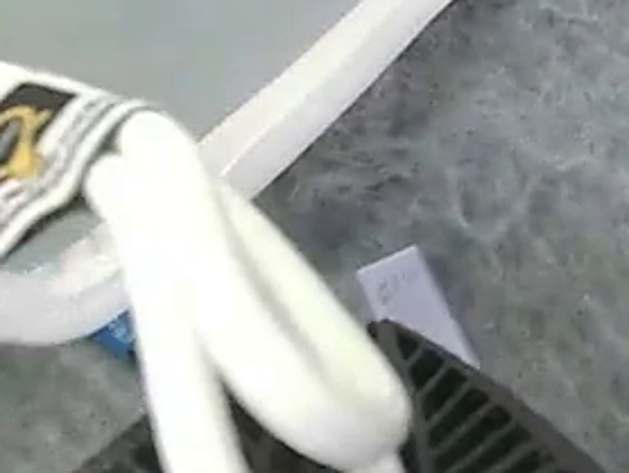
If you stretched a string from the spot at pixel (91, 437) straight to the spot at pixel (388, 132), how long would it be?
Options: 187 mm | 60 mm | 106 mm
106 mm
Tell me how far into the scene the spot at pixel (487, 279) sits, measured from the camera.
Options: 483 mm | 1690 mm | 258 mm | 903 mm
258 mm
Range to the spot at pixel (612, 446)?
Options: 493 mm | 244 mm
244 mm
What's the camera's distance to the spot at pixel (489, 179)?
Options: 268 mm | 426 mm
268 mm
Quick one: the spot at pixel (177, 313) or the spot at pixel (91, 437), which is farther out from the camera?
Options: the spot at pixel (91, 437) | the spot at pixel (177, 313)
the spot at pixel (91, 437)
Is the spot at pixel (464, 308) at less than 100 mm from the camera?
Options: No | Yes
No
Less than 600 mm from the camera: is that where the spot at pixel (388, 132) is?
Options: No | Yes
Yes
